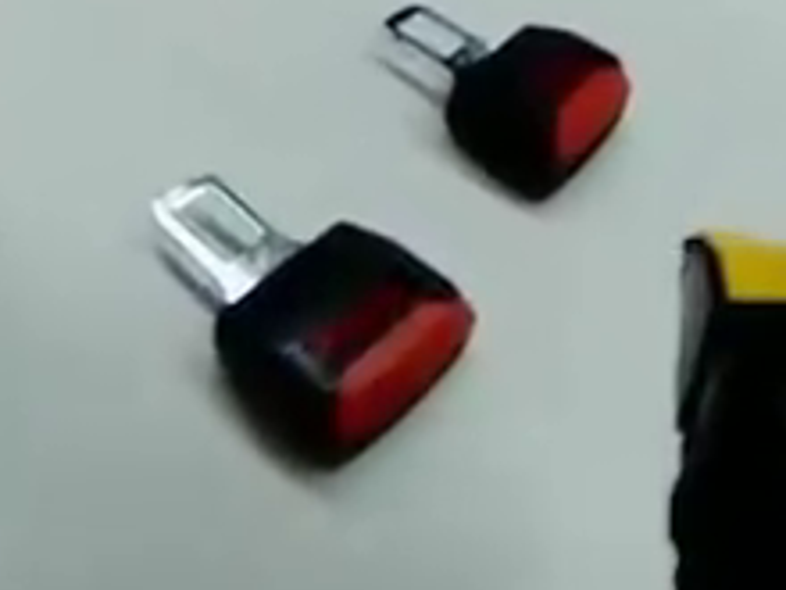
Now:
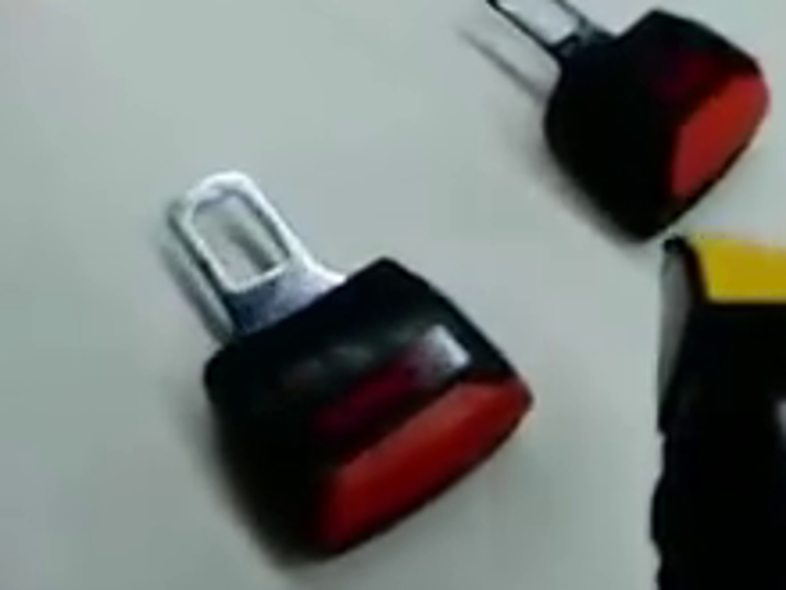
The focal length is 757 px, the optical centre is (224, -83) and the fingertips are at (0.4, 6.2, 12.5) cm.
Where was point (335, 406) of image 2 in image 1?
[327, 338]
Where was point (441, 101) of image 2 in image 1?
[355, 110]
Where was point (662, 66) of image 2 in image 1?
[537, 67]
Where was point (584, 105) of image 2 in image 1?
[475, 103]
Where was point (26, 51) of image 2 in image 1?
out of view
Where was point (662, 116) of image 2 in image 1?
[542, 106]
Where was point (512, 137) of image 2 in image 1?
[419, 132]
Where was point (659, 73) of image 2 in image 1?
[535, 73]
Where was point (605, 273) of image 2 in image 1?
[510, 226]
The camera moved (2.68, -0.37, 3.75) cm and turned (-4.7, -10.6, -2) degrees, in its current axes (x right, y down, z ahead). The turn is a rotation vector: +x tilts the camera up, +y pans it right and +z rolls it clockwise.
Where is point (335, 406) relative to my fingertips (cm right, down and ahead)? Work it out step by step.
Same point in image 1: (327, 338)
Lens distortion: too large to triangulate
Depth ≈ 10.5 cm
Right of the camera ≈ 1.8 cm
Down from the camera ≈ 8.1 cm
Offset = (right, down, depth) - fingertips = (1.8, 8.1, 10.5) - (0.4, 6.2, 12.5) = (1.4, 1.9, -2.0) cm
Between the fingers? no
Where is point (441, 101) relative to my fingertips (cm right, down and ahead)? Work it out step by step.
Same point in image 1: (355, 110)
Lens distortion: too large to triangulate
Depth ≈ 19.4 cm
Right of the camera ≈ 5.9 cm
Down from the camera ≈ 5.0 cm
Offset = (right, down, depth) - fingertips = (5.9, 5.0, 19.4) - (0.4, 6.2, 12.5) = (5.5, -1.2, 6.9) cm
Between the fingers? no
